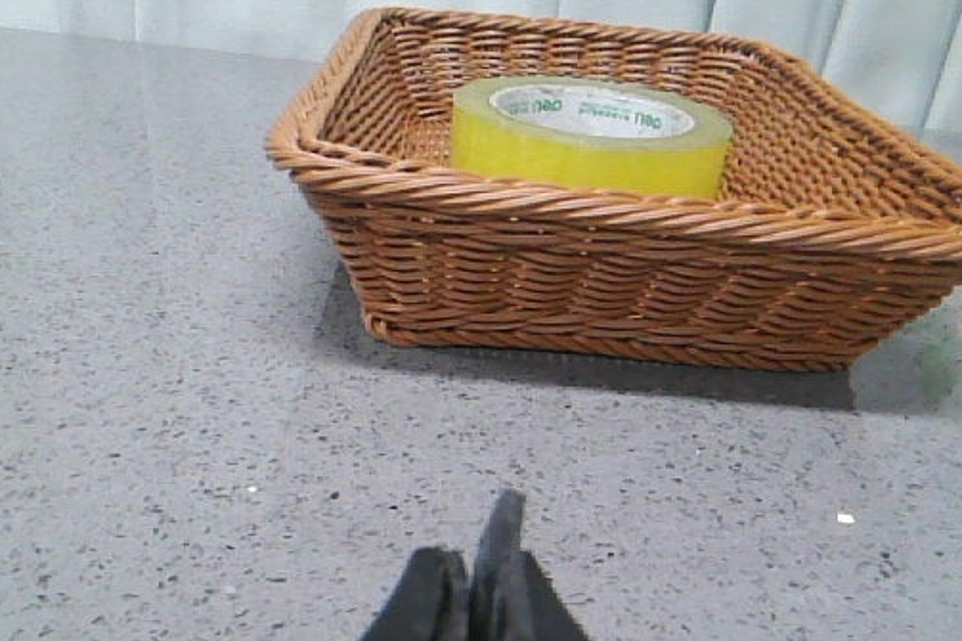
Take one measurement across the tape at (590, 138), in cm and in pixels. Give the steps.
Real size ~ 10.5 cm
Edges: (452, 120), (728, 147)
Size in pixels = sqrt((728 - 452)**2 + (147 - 120)**2) = 277 px
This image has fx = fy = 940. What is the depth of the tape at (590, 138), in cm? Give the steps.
Distance = focal length * real size / size in pixels = 940 * 10.5 / 277 = 35.6 cm
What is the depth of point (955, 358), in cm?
36.1
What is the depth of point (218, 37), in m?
0.718
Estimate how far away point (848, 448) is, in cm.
29.2
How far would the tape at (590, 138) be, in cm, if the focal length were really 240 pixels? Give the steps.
Distance = focal length * real size / size in pixels = 240 * 10.5 / 277 = 9.1 cm
